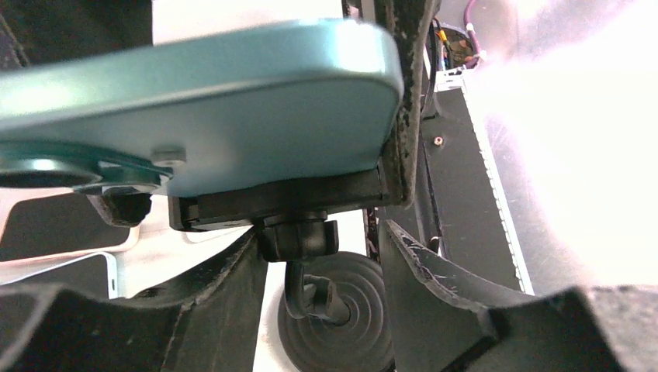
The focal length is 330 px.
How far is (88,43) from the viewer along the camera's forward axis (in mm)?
86

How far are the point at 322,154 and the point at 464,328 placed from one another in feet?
0.151

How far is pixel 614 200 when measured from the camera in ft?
1.046

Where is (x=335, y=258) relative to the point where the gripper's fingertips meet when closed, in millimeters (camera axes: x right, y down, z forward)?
(6, 49, 161)

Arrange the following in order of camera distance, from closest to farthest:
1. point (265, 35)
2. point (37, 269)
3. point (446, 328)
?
point (265, 35)
point (446, 328)
point (37, 269)

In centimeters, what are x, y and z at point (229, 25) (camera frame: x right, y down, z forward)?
(-14.8, -23.5, 48.1)

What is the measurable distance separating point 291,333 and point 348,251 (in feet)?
0.291

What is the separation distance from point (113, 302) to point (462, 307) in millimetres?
56

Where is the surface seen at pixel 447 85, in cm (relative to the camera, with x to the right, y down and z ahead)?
(13.7, -12.0, 39.2)

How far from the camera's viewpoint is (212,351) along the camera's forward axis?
0.076 meters

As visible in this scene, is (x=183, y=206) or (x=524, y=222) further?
(x=524, y=222)

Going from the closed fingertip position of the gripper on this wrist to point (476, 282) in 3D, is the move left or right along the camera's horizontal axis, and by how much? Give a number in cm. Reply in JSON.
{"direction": "right", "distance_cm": 3.7}

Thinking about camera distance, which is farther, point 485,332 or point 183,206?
point 183,206

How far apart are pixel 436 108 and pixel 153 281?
351mm

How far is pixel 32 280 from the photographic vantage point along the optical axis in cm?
32.8

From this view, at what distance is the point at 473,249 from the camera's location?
309mm

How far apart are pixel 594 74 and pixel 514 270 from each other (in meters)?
0.264

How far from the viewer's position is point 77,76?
1.49 inches

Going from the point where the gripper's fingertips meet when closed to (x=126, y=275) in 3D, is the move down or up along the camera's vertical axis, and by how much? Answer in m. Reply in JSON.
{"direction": "down", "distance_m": 0.071}

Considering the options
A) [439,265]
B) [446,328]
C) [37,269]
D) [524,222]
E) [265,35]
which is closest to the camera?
[265,35]

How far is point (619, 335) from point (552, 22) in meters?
0.519

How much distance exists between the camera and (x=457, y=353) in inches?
2.56

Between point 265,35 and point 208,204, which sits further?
point 208,204

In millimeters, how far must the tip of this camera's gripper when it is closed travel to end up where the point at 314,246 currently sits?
32

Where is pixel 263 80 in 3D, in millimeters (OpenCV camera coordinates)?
(-8, -12, 38)

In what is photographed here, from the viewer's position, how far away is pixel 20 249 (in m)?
0.346

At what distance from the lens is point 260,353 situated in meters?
0.292
